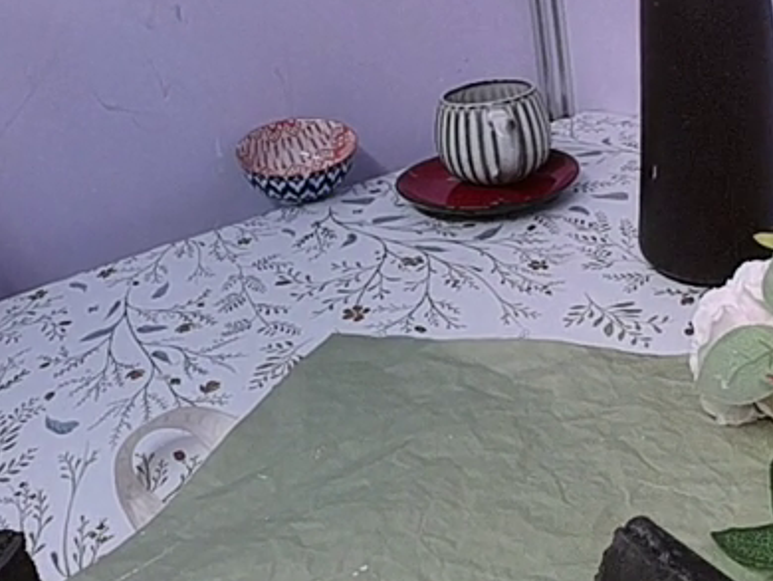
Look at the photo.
the move from the striped cup located at (492, 121) to the red saucer located at (425, 185) in camera left/right, up/down, forward/back? No need to be exact.

43 millimetres to the left, 46 millimetres down, 71 millimetres forward

Find the small patterned bowl located at (298, 159) in the image. Is the striped cup to the right or left of it?

right

With respect to the black vase, is the red saucer located at (425, 185) on the right or the left as seen in the photo?

left

Seen from the camera, does the red saucer located at (425, 185) appear closer or farther than the black vase?

farther

With fingers that open to 68 millimetres, is the striped cup too wide for the gripper to close around it?

yes

Tell me whether the black vase has to head closer to the camera or farther from the camera to reach the small patterned bowl located at (298, 159).

farther

Is the small patterned bowl located at (298, 159) more than 56 millimetres wide from edge to edge?

yes

